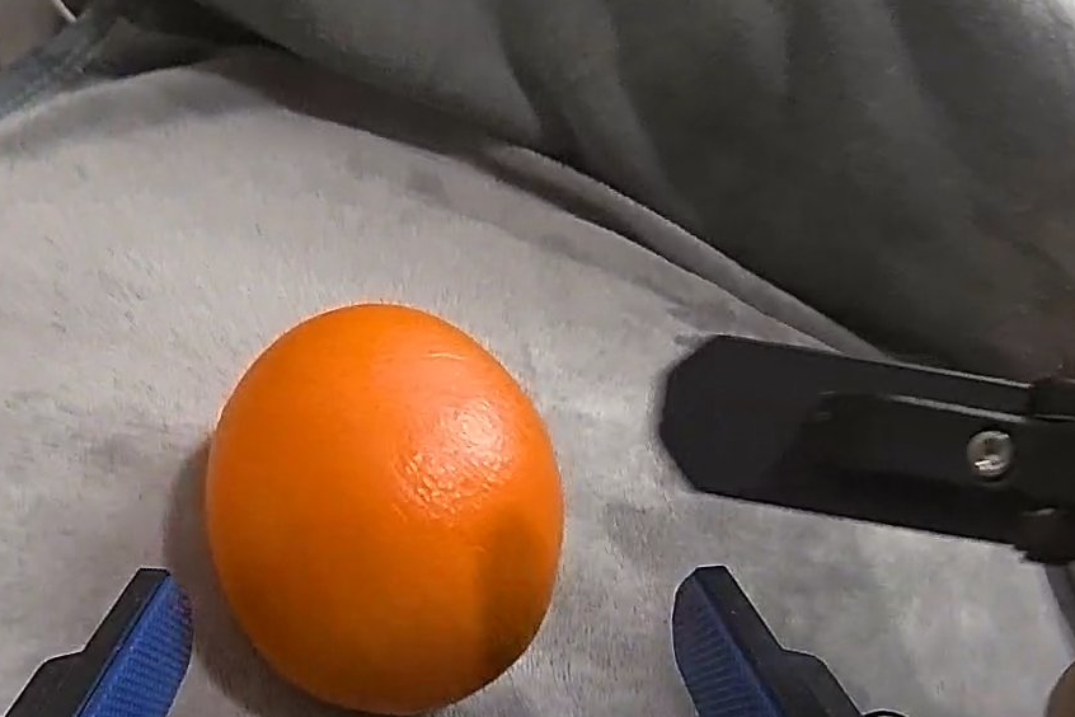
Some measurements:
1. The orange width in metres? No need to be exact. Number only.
0.06
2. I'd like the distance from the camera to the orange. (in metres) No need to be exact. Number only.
0.11
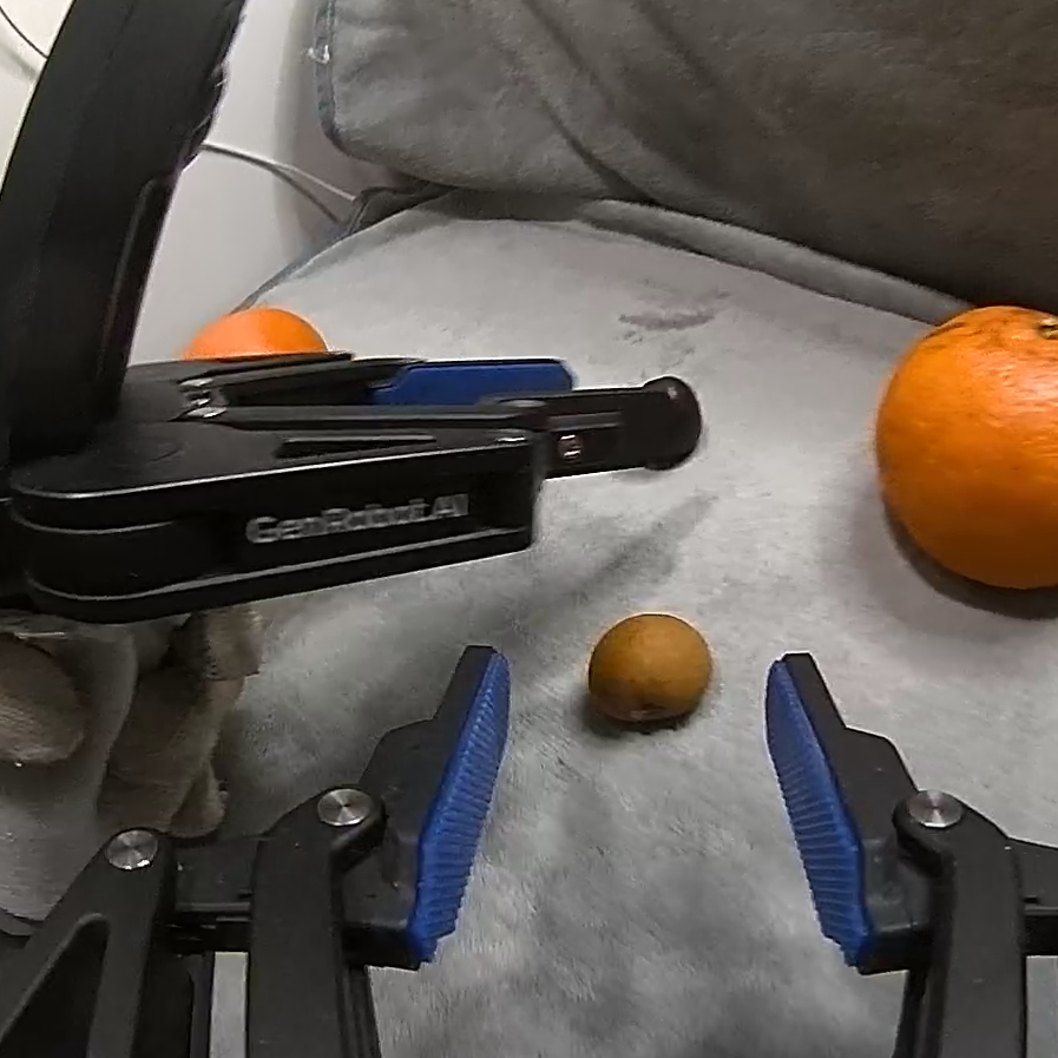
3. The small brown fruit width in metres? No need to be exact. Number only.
0.03
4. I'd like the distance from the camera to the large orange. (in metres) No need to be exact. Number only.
0.13
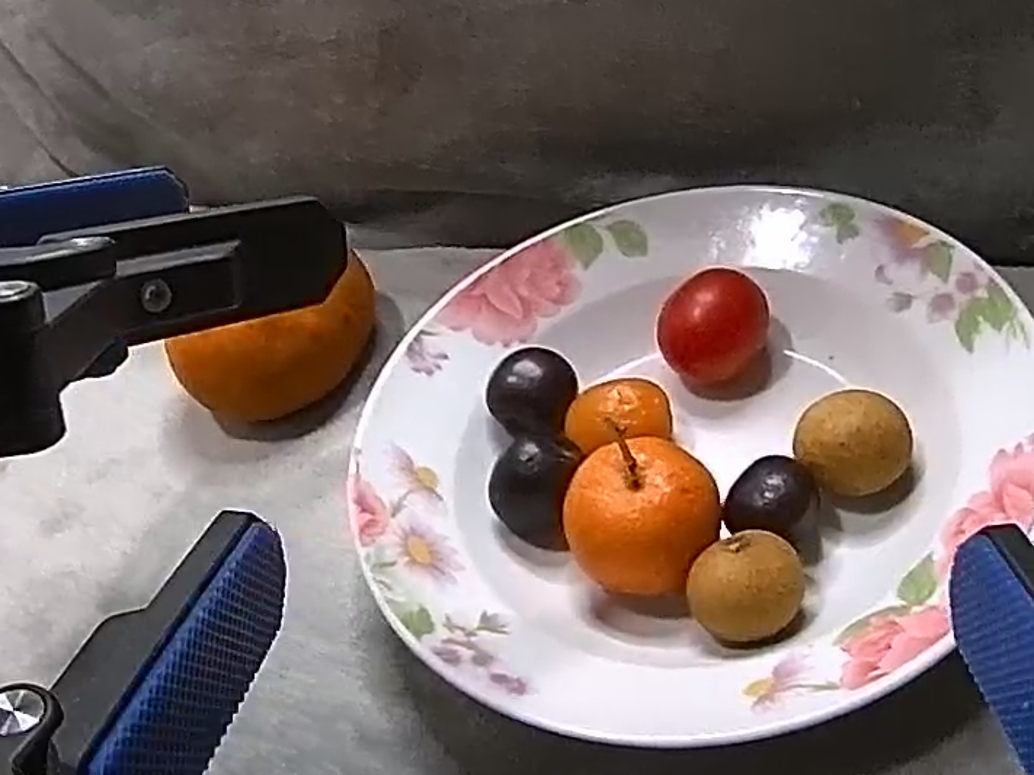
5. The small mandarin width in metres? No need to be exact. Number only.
0.03
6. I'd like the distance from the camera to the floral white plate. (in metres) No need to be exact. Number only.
0.25
